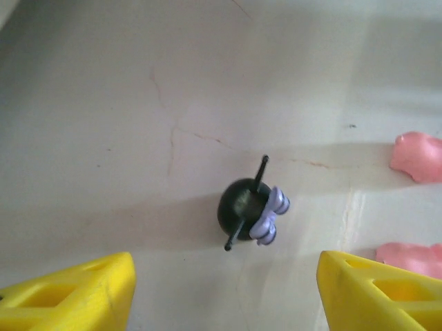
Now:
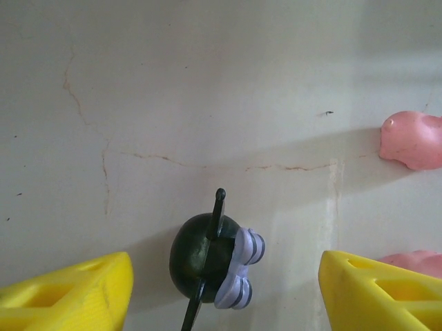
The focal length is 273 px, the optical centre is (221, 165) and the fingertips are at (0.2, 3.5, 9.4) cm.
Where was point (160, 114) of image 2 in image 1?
[219, 107]
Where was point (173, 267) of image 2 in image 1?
[220, 211]
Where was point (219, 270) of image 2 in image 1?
[255, 213]
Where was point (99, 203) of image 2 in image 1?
[164, 166]
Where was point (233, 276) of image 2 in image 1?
[264, 217]
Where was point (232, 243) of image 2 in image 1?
[266, 198]
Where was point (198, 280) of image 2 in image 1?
[239, 218]
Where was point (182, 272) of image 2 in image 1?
[227, 214]
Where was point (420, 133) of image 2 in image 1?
[424, 149]
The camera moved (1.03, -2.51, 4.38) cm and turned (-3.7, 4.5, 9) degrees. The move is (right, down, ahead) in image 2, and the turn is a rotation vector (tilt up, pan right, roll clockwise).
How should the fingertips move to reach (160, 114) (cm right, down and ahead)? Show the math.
Same point in image 1: (219, 107)
Lens distortion: small
Without the rotation = (219, 107) rotated by (3.7, -4.5, -9) degrees = (187, 91)
Parallax in x = 187 - 160 = 27 px
Pixels from centre = 187 - 221 = -34 px
Depth = (focal length * move right - pixels from centre * move ahead) / parallax = (273 * 1.03 - (-34) * 4.38) / 27 = (281.19 - (-148.92)) / 27 = 430.11 / 27 = 15.9 cm
Right of the camera = (x - centre x) * depth / focal length = (160 - 221) * 15.9 / 273 = -3.6 cm
Down from the camera = (y - centre y) * depth / focal length = (114 - 165) * 15.9 / 273 = -3.0 cm
Offset = (right, down, depth) - fingertips = (-3.6, -3.0, 15.9) - (0.2, 3.5, 9.4) = (-3.8, -6.5, 6.5) cm
Between the fingers? no
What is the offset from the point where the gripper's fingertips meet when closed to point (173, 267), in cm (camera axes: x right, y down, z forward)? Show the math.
Same point in image 1: (220, 211)
Lens distortion: small
Without the rotation = (220, 211) rotated by (3.7, -4.5, -9) degrees = (204, 194)
Parallax in y = 194 - 267 = -73 px
Pixels from centre = 194 - 165 = 29 px
Depth = (focal length * move down - pixels from centre * move ahead) / parallax = (273 * (-2.51) - 29 * 4.38) / (-73) = (-685.23 - 127.02) / (-73) = -812.25 / (-73) = 11.1 cm
Right of the camera = (x - centre x) * depth / focal length = (173 - 221) * 11.1 / 273 = -2.0 cm
Down from the camera = (y - centre y) * depth / focal length = (267 - 165) * 11.1 / 273 = 4.1 cm
Offset = (right, down, depth) - fingertips = (-2.0, 4.1, 11.1) - (0.2, 3.5, 9.4) = (-2.2, 0.6, 1.7) cm
Between the fingers? maybe
